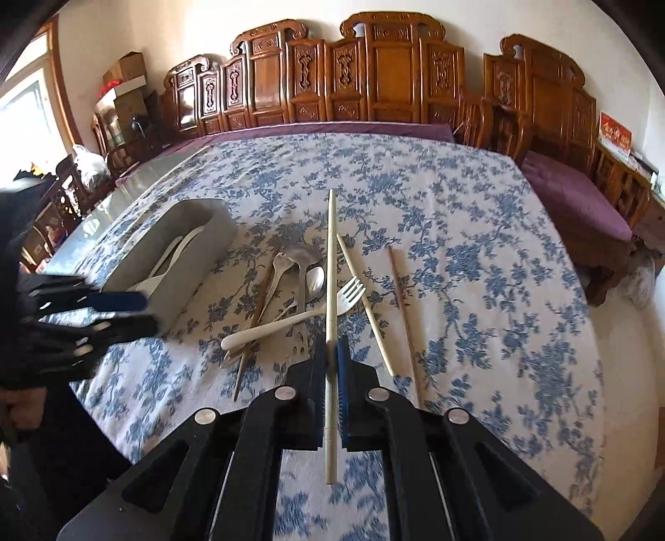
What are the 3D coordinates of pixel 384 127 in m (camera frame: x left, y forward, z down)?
(-0.241, 0.991, -0.690)

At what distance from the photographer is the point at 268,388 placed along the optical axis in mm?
209

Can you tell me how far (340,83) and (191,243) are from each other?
1.24 metres

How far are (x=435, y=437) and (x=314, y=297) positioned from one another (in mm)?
213

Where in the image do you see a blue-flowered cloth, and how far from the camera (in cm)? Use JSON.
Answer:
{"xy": [477, 249], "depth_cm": 29.5}

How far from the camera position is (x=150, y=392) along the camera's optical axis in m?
0.20

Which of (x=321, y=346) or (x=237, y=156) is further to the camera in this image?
(x=237, y=156)

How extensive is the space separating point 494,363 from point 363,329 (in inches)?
5.33

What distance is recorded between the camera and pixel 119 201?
0.60m

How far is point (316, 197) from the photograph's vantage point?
1.322 feet

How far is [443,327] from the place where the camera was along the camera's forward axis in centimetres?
23.2

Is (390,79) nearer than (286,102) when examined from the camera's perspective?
Yes

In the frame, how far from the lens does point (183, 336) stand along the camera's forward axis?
9.93 inches

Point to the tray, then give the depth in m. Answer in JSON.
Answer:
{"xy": [195, 258], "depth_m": 0.285}

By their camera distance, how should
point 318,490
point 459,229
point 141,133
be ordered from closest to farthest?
point 318,490
point 459,229
point 141,133

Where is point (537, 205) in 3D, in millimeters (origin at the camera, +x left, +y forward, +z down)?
(-397, 358, -145)

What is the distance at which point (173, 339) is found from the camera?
25.0cm

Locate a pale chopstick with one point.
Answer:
[331,266]

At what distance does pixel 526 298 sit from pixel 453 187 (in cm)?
25.1

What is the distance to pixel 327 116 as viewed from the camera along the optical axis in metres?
1.16
